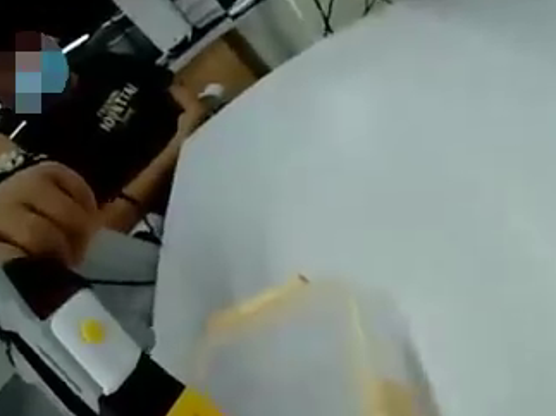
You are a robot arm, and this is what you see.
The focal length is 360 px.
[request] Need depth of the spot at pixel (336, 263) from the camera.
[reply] The depth is 25.9 centimetres.
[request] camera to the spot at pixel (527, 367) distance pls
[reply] Depth: 13.6 centimetres.
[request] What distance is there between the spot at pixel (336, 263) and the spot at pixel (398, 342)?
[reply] roughly 8.1 centimetres
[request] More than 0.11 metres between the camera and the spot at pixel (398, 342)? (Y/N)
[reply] Y
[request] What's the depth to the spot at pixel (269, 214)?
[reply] The camera is 35.1 centimetres from the spot at pixel (269, 214).
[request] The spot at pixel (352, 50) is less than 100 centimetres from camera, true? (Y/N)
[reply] Y
